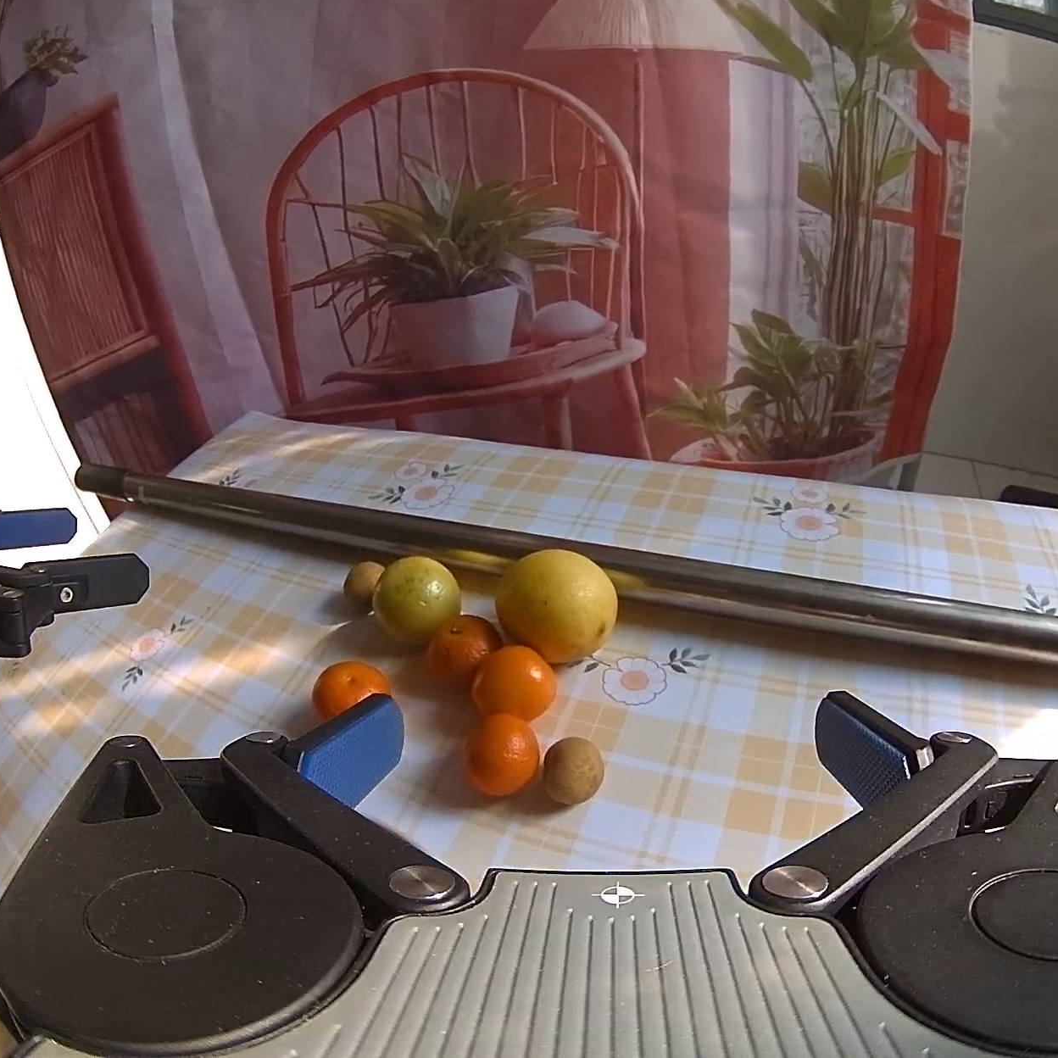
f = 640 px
the big yellow fruit at (556, 604) breadth: 58 millimetres
the small orange at (514, 681) distance from viewpoint: 275 millimetres
